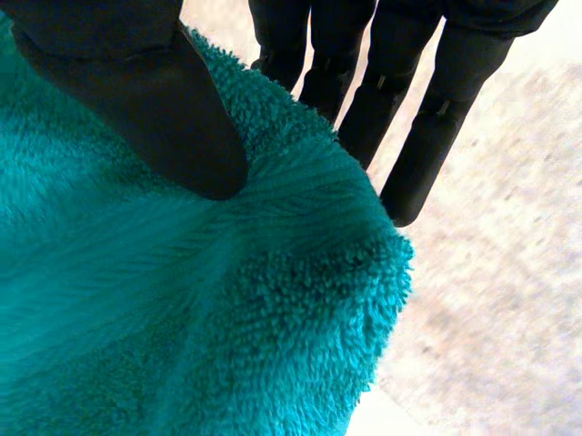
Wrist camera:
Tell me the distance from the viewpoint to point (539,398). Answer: 52.6 centimetres
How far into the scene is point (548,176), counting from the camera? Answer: 52.1 centimetres
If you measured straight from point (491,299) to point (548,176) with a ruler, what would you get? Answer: 20.1 centimetres
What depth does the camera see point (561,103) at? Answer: 51.6 centimetres
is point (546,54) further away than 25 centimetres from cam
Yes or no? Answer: yes
